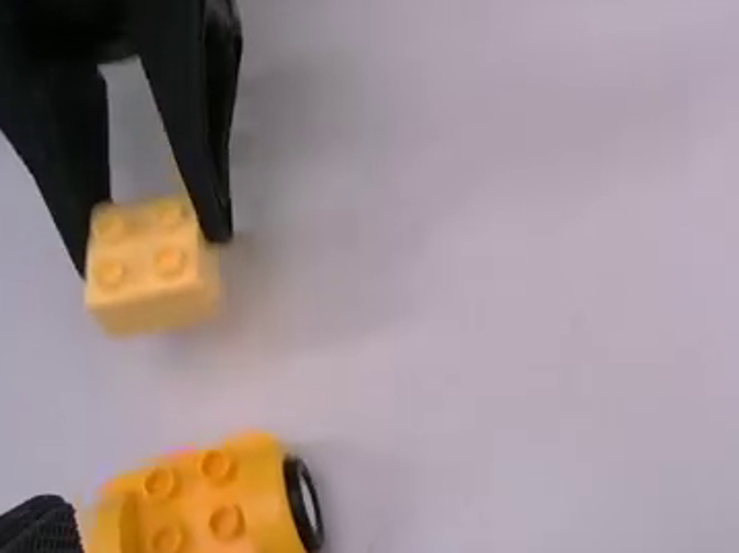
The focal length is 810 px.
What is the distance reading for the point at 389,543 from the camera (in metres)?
0.24

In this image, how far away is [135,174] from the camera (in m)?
0.32

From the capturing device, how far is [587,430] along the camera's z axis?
24.0 cm

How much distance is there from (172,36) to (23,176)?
5.39 inches

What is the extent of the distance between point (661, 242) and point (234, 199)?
0.15 metres

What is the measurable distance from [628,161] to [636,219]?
2.5 centimetres

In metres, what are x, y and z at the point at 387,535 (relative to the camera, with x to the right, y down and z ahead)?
(0.006, 0.075, 0.238)

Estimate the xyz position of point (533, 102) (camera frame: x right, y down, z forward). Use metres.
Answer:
(0.063, -0.067, 0.302)

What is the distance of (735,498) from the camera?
0.731ft

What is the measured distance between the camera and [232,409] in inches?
10.47

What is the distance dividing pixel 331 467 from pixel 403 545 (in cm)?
3.3

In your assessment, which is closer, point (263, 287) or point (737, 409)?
point (737, 409)

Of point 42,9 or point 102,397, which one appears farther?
point 102,397

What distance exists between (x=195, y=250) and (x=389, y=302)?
0.07 metres

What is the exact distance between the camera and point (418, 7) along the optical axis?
0.34 m

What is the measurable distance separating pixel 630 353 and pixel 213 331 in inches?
5.42

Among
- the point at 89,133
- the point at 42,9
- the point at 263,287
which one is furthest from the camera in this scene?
the point at 263,287

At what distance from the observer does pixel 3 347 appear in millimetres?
293

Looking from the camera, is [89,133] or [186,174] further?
[89,133]

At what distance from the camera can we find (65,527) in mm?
99

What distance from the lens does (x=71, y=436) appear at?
0.27 m

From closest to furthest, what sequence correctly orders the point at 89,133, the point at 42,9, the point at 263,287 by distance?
1. the point at 42,9
2. the point at 89,133
3. the point at 263,287

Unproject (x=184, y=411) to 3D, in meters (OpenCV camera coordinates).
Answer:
(-0.058, 0.043, 0.269)
